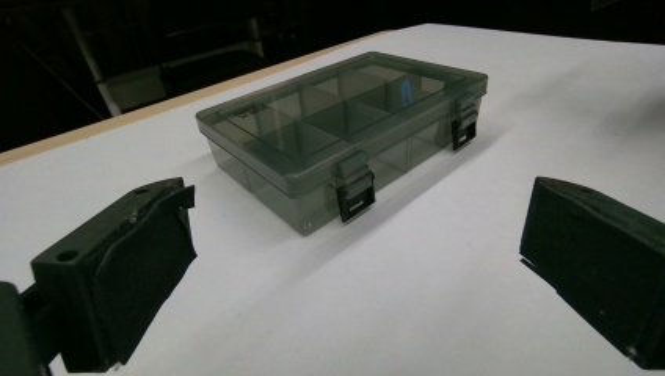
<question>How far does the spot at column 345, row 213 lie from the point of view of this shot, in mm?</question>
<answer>The spot at column 345, row 213 sits about 209 millimeters away.</answer>
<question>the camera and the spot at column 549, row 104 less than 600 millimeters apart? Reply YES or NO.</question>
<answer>YES.</answer>
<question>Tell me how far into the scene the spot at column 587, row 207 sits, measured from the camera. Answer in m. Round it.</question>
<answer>0.07 meters from the camera.</answer>
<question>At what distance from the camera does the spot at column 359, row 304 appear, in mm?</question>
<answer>Around 169 millimeters.</answer>
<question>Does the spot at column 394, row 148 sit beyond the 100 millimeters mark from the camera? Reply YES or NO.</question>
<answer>YES.</answer>
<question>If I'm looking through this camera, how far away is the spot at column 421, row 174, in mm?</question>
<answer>That's 254 millimeters.</answer>
